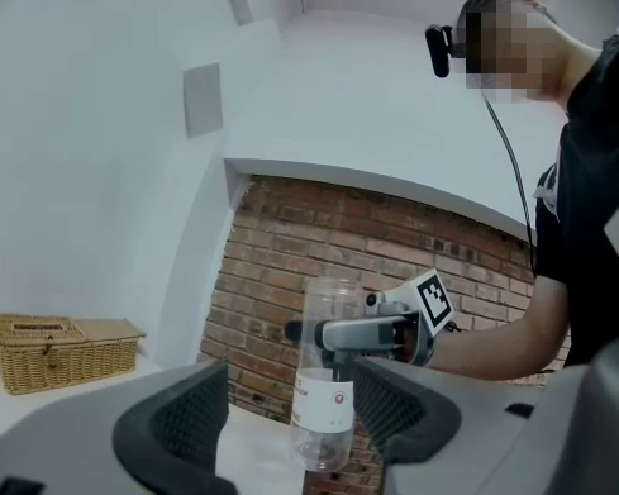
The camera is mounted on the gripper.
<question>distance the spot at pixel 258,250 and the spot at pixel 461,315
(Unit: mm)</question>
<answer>725 millimetres</answer>
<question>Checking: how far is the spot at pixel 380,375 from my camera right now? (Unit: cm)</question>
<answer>6.5 centimetres</answer>
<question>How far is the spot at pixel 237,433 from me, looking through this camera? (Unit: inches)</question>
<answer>9.5 inches</answer>
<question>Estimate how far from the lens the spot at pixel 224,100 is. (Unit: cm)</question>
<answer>50.0 centimetres</answer>
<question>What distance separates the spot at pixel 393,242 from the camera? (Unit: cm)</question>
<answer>61.4 centimetres</answer>
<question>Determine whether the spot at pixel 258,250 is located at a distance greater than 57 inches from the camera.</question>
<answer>no</answer>
